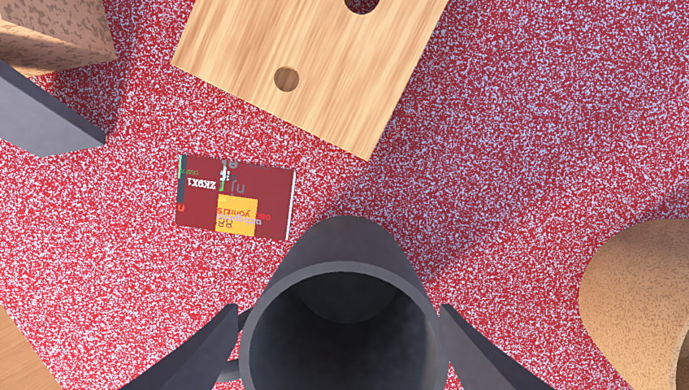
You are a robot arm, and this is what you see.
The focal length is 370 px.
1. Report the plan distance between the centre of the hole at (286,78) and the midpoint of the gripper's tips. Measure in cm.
10
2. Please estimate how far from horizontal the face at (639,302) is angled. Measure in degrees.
87
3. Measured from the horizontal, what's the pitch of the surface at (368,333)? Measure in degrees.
87
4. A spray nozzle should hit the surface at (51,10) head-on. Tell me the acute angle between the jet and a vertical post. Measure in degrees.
90
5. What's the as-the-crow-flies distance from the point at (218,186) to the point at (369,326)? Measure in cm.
15
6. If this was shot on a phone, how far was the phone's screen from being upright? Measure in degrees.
81
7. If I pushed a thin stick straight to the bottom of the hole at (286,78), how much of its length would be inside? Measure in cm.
1
